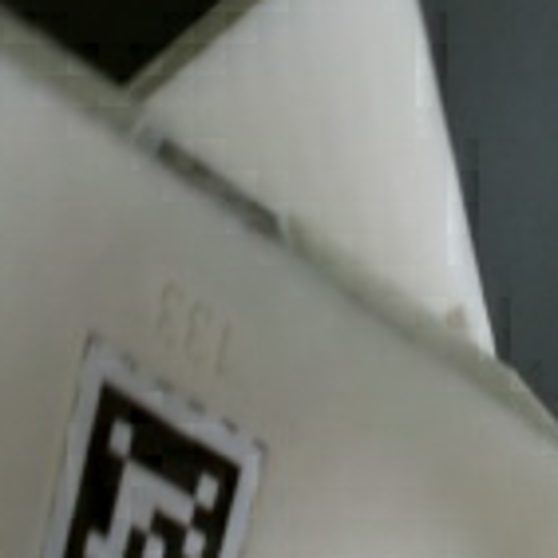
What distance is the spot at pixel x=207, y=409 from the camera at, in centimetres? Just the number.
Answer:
8.8
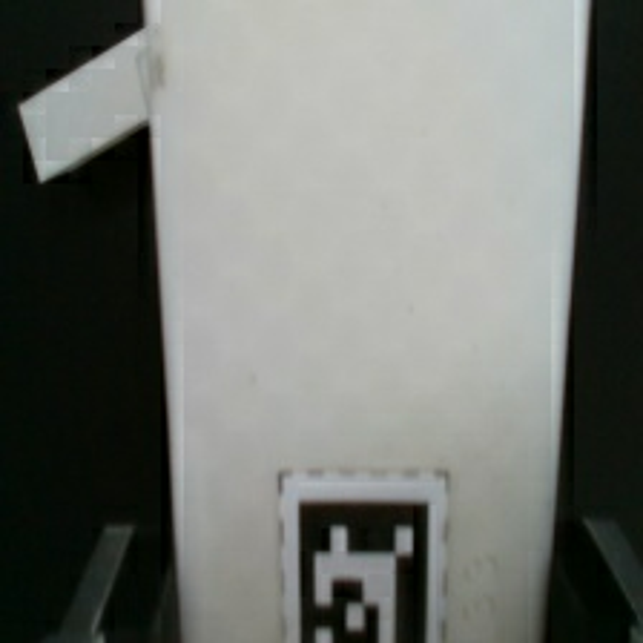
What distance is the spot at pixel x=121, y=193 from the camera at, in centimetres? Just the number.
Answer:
23.4
